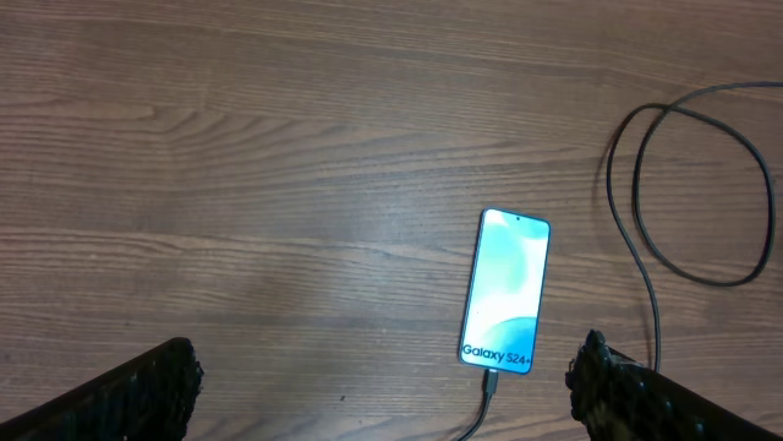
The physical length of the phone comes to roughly 16 cm.
